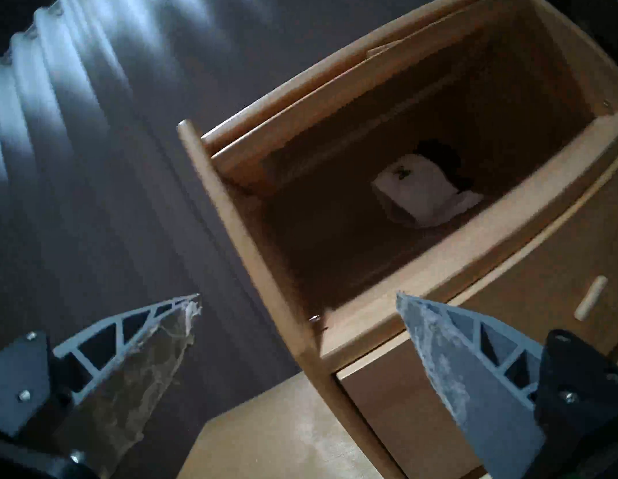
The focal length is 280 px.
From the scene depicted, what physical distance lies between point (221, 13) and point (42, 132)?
0.99 m

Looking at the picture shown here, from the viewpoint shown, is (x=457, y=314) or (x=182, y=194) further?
(x=182, y=194)

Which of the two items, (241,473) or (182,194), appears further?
(182,194)

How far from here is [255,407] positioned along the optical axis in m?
0.53

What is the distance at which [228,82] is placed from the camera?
1.06 m

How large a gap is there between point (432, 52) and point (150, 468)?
173.5cm

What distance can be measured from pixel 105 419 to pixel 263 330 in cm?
106.1

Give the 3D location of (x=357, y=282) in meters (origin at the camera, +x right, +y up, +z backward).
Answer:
(0.049, -0.044, -0.284)

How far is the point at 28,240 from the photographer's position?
1.06 metres

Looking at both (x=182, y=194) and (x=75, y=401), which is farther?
(x=182, y=194)

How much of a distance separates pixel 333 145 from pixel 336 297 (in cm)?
20.0

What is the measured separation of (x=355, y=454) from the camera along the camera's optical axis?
0.981 ft

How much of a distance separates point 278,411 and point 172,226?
82.7 centimetres

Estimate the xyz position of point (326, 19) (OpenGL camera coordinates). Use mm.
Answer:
(76, 913, -1040)

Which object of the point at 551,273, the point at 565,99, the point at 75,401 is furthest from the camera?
the point at 565,99

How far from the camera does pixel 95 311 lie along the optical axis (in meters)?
1.06

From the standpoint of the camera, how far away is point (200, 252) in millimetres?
1058

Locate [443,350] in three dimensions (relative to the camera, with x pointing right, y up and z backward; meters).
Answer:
(0.039, -0.032, -0.079)

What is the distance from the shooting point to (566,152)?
23.1 cm

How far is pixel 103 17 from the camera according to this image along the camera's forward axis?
1.03 meters

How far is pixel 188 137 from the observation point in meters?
0.24

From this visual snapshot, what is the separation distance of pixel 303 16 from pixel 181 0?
0.58 m

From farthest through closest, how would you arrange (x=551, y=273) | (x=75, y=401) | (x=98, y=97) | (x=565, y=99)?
(x=98, y=97) → (x=565, y=99) → (x=551, y=273) → (x=75, y=401)
